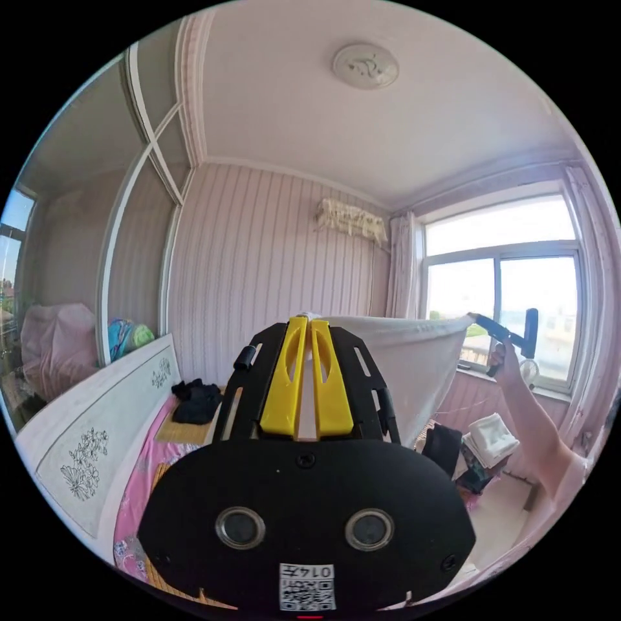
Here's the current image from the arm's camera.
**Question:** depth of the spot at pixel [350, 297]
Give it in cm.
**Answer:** About 269.3 cm from the camera.

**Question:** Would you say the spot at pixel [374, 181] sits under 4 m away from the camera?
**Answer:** yes

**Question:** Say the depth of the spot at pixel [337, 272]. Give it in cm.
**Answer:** Roughly 255.2 cm.

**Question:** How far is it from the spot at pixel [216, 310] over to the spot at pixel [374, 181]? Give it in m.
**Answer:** Straight line: 2.857 m.

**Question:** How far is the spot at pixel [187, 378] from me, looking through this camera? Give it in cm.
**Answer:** Roughly 198.5 cm from the viewpoint.

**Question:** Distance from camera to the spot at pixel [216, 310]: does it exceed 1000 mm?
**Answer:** yes

